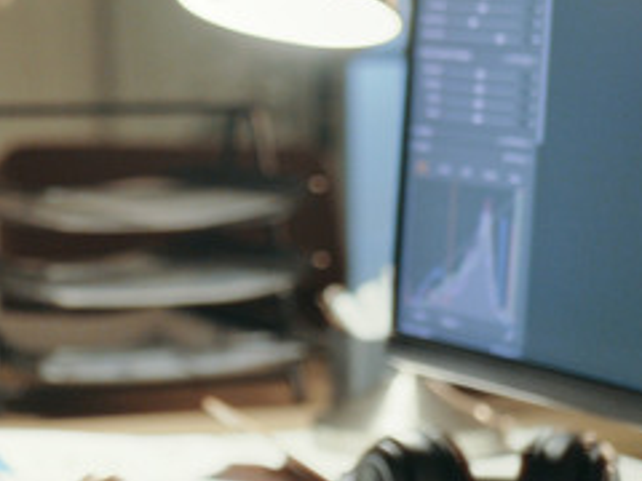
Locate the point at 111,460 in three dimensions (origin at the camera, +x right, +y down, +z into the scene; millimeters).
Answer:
(-161, 170, 1511)

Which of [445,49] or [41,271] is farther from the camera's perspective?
[41,271]

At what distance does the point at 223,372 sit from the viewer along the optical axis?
6.68 feet

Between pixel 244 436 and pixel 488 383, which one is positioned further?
pixel 244 436

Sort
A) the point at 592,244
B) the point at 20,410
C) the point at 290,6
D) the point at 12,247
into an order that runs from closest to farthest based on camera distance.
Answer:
the point at 592,244, the point at 290,6, the point at 20,410, the point at 12,247

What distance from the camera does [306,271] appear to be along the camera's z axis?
7.41ft

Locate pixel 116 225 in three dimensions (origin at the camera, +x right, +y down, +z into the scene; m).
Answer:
(-0.21, -0.02, 2.00)

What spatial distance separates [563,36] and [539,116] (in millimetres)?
54

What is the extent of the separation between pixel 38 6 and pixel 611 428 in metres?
2.95

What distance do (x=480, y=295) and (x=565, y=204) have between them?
111 millimetres

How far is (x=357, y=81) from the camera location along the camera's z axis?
136 inches

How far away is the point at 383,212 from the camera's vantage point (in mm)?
3443

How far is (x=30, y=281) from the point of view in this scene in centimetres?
202

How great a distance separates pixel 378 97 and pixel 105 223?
144cm

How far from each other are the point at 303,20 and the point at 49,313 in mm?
844

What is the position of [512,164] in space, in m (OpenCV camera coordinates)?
(0.12, -0.05, 1.26)

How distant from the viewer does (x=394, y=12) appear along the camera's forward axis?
144 centimetres

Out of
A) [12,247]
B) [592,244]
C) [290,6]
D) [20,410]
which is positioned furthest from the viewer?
[12,247]

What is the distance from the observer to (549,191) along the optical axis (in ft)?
4.01

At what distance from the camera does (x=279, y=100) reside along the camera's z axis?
3.77 metres

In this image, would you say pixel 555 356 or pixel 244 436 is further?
pixel 244 436

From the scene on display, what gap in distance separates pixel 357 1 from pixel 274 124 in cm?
233

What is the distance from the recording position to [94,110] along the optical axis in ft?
8.21
